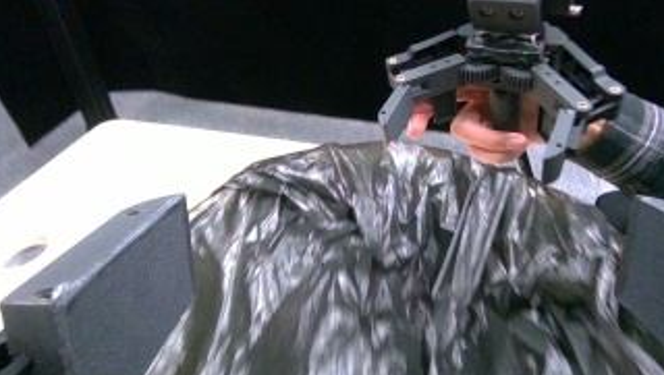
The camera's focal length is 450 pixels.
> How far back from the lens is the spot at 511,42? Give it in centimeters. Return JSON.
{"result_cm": 27.7}
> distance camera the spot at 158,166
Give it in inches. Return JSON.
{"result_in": 23.0}
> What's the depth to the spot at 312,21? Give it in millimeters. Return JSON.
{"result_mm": 1321}
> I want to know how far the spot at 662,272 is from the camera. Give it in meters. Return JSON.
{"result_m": 0.079}
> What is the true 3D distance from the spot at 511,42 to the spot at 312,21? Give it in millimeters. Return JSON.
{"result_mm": 1129}
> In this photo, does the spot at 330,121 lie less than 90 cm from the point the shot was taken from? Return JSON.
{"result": false}
